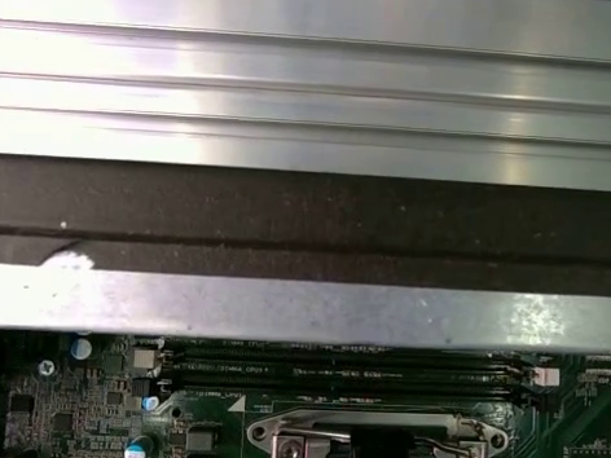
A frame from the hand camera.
point (416,171) depth estimate (inches): 9
dist point (199,337) to point (589,375) (inches): 8
sensor-to-point (504,110) distance (inches): 9
